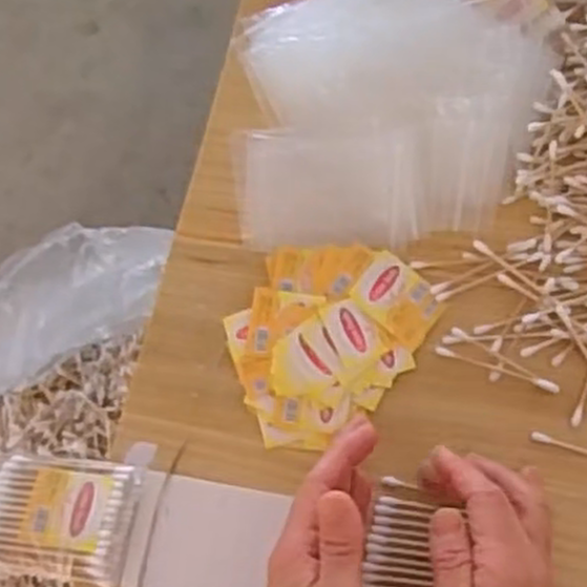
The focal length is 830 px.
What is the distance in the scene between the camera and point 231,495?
1.489 ft

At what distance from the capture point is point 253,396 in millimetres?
472

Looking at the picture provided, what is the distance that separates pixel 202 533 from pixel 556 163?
0.301 metres

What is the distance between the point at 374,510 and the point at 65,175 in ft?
2.741

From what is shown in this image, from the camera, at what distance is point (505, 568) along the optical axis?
0.368 m

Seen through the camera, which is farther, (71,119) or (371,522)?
(71,119)

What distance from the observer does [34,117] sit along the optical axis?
119.0 centimetres

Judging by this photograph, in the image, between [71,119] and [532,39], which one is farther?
[71,119]

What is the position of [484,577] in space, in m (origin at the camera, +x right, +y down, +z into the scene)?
(0.086, 0.128, 0.368)

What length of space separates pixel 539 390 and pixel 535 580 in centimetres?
12.1

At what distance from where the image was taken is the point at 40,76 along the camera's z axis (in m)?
1.206

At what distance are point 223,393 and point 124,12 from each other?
0.909 meters

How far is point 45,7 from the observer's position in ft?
4.124

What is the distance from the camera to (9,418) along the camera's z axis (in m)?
0.895

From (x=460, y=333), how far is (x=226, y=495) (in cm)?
15.9

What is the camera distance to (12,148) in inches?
46.47

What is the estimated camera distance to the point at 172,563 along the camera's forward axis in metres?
0.448

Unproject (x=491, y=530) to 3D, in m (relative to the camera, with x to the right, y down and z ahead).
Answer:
(0.092, 0.110, 0.378)

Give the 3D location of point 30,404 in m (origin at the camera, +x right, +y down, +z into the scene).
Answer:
(-0.268, 0.115, 0.892)

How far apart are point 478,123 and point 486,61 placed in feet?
0.131

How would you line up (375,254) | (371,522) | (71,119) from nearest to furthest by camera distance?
(371,522) → (375,254) → (71,119)

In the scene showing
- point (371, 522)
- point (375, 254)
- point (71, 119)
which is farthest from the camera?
point (71, 119)

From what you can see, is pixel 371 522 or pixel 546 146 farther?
pixel 546 146
